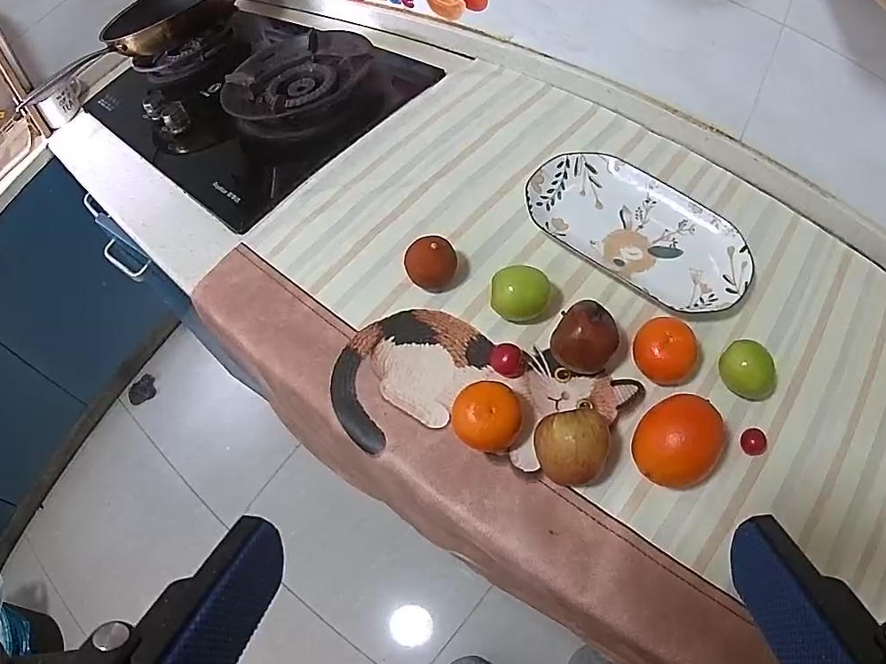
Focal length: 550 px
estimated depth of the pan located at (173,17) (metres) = 0.677
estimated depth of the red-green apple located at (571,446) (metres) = 0.442
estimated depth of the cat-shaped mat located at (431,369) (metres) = 0.535
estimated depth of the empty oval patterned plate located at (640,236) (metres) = 0.602
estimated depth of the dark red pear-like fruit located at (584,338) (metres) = 0.488
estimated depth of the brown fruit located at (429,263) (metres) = 0.535
